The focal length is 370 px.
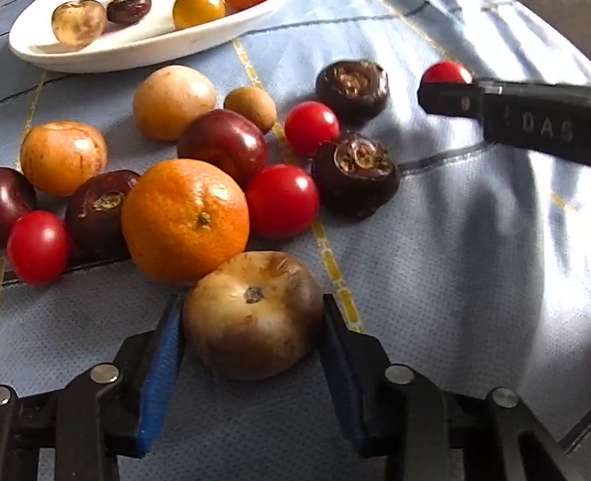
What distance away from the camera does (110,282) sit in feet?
0.464

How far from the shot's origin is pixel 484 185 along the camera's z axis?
0.181m

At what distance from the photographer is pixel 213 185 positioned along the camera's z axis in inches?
4.82

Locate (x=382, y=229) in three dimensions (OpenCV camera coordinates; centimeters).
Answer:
(4.0, -0.5, 16.4)

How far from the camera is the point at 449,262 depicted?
0.155 metres

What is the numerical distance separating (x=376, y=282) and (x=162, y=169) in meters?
0.094

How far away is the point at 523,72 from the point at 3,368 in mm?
404

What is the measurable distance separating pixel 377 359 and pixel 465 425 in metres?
0.028

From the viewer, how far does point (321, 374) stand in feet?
0.410

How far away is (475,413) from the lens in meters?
0.072

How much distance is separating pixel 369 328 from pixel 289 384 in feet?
0.123

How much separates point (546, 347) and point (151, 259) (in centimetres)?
16.6

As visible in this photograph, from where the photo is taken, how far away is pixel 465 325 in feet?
0.453

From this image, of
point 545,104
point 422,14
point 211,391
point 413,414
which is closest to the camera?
point 413,414

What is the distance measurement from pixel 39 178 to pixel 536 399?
0.237 m

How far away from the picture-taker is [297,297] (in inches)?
4.32

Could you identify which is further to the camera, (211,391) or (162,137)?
(162,137)

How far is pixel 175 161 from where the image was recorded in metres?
0.124

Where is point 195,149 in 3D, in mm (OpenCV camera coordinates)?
(-41, -37, 145)

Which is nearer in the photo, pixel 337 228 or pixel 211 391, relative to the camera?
pixel 211 391

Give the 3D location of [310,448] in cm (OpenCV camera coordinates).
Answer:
(0.7, 7.0, 11.0)

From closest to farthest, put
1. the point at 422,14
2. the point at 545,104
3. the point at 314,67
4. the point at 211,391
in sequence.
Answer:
1. the point at 545,104
2. the point at 211,391
3. the point at 314,67
4. the point at 422,14

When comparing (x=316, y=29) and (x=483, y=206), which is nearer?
(x=483, y=206)
